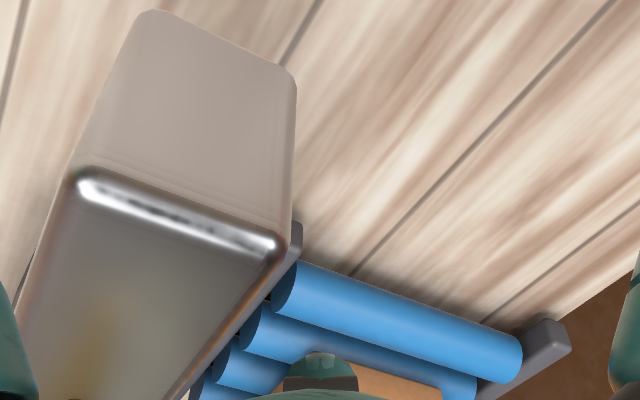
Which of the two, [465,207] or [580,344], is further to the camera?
[580,344]

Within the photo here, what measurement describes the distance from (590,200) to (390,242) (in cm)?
14.9

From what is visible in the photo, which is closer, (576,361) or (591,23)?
(591,23)

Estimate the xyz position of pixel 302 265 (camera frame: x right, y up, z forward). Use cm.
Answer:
(-1.3, -4.9, 44.1)

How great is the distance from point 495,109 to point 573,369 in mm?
431

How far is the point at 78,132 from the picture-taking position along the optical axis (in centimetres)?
38.5

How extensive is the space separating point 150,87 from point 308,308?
0.971 feet

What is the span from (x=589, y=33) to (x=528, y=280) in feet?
0.75

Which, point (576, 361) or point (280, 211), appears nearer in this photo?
point (280, 211)

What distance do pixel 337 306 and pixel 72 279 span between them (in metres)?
0.30

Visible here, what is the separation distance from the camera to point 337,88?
1.190 feet

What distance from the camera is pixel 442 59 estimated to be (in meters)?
0.35

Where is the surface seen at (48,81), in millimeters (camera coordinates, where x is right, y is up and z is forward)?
(-165, 72, 358)

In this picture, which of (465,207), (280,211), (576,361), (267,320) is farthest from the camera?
(576,361)

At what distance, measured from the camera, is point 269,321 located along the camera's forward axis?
470 mm

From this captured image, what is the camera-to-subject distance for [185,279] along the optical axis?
157mm

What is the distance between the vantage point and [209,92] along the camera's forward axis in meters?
0.18

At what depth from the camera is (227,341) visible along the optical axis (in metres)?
0.49

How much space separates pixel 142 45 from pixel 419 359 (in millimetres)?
421

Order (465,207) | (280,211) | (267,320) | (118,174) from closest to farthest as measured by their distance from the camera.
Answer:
(118,174) → (280,211) → (465,207) → (267,320)

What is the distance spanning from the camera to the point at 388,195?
1.397ft

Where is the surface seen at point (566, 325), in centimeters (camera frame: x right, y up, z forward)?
(29.5, -15.0, 70.6)

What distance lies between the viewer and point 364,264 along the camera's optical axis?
1.574 ft
